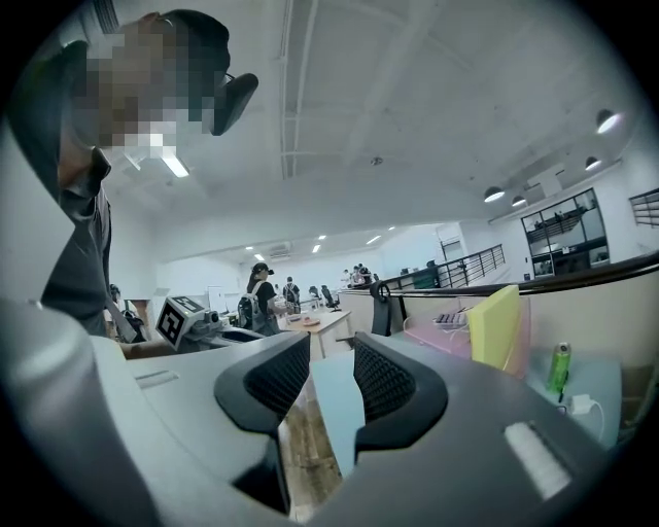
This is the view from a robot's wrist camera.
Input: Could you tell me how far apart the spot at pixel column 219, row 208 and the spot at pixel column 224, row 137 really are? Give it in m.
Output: 1.31 metres
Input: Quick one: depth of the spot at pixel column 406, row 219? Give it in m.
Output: 3.17 metres
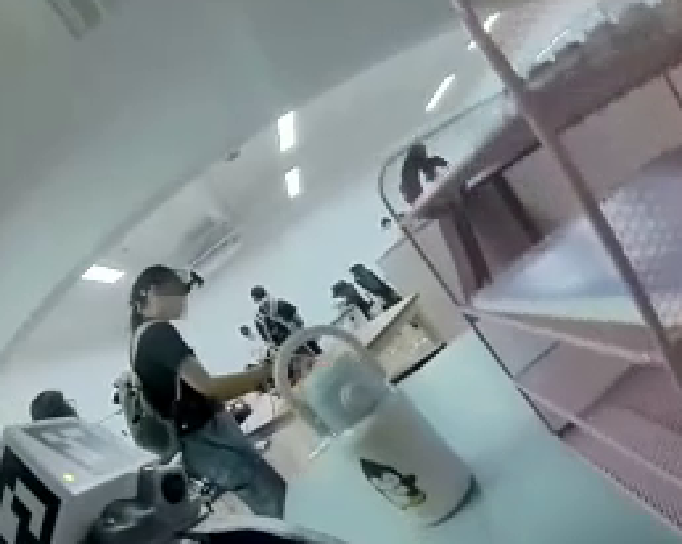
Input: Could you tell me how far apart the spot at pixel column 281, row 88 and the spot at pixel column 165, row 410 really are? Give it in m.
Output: 1.97 metres
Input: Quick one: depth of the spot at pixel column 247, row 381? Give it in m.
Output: 1.73 metres
